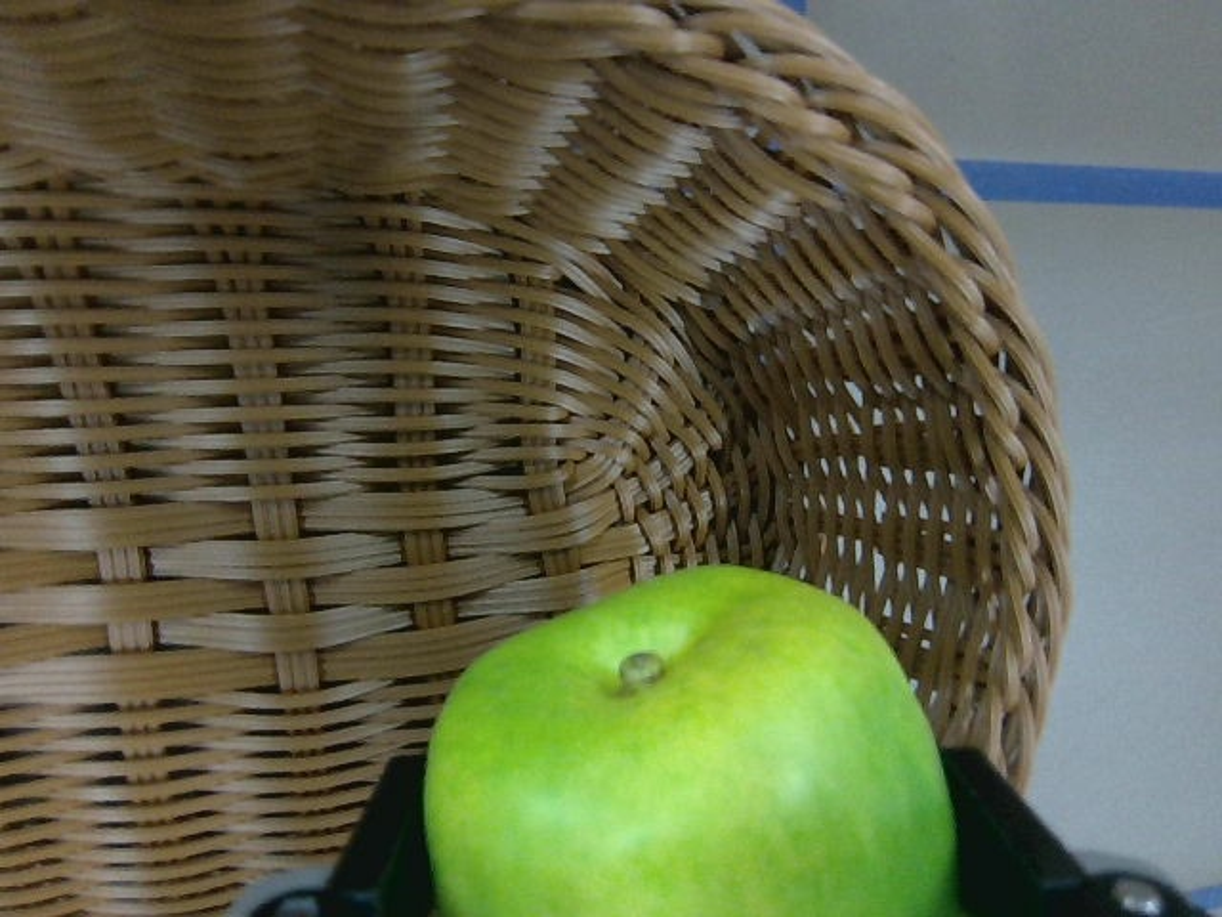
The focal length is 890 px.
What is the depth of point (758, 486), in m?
0.228
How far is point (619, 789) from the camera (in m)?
0.117
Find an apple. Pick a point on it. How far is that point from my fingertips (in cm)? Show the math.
Where the fingertips would meet: pixel (680, 778), depth ≈ 16.0 cm
Apple: pixel (707, 744), depth ≈ 12.0 cm
Ahead = object depth − fingertip depth = 12.0 − 16.0 = -4.0 cm
Right of the fingertips ≈ 0.1 cm
Down from the fingertips ≈ -1.9 cm
Total distance = √(ahead² + right² + down²) = √((-4.0)² + 0.1² + (-1.9)²) = 4.4 cm
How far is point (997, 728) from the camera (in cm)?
18.6
